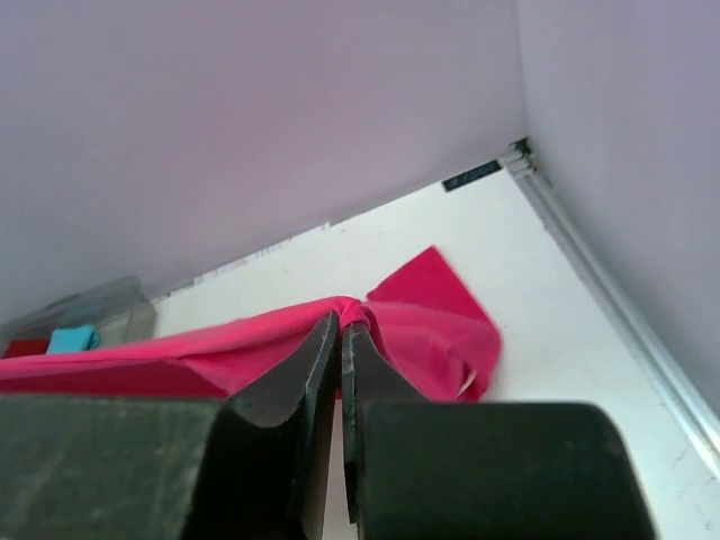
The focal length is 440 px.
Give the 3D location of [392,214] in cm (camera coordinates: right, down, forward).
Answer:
(6.0, -11.8, 83.7)

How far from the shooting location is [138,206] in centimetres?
79.7

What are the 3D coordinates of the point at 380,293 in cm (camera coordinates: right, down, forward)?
(3.4, 2.7, 73.3)

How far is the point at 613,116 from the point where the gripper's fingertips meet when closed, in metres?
0.503

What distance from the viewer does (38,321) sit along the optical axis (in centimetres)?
93.1

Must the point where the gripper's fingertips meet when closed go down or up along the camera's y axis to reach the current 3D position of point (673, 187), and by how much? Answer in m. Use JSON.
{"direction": "up", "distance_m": 0.107}

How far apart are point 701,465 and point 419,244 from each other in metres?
0.476

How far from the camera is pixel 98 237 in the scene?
831mm

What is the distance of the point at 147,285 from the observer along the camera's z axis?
94.8cm

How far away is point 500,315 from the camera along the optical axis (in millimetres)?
637

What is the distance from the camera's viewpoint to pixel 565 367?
0.562 m

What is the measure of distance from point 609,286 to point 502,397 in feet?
0.736

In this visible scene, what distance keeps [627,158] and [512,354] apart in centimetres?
28.0

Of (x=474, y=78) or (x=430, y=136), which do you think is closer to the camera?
(x=474, y=78)

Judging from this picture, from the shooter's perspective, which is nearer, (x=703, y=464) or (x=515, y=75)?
(x=703, y=464)

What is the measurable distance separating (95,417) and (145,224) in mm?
892

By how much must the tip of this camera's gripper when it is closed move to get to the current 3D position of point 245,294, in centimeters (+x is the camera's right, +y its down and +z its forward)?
(-21.7, 1.8, 70.9)

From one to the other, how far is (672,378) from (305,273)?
0.583m

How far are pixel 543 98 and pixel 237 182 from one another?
532 mm

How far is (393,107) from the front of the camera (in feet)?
2.437

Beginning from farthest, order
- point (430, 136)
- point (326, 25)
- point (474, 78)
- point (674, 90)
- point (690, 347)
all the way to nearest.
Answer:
point (430, 136) → point (474, 78) → point (326, 25) → point (690, 347) → point (674, 90)

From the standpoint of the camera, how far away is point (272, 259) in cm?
88.8

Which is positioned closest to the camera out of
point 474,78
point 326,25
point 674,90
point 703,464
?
point 674,90

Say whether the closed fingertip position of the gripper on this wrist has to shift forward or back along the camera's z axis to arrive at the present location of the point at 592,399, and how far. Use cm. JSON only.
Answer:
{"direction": "forward", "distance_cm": 38.1}

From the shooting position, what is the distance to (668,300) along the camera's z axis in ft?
1.745

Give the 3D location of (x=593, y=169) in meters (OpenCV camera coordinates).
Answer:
(0.322, -0.148, 0.604)

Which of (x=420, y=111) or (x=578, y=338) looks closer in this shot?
(x=578, y=338)
